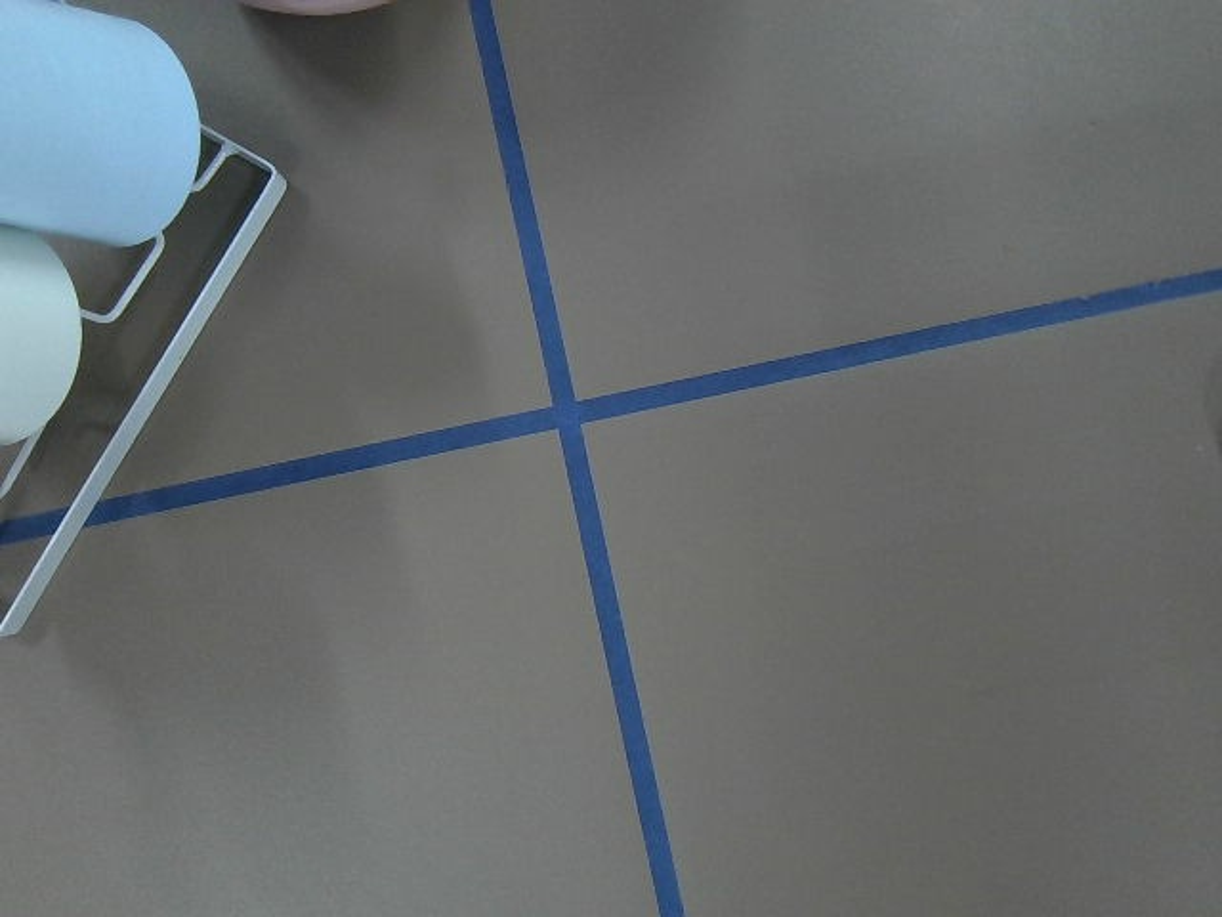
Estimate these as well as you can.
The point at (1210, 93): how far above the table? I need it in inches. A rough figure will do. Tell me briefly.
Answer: Its height is 0 inches.
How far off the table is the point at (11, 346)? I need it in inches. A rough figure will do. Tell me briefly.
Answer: It's 4 inches up.
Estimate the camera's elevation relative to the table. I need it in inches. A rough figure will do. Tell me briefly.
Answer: It's 15 inches up.
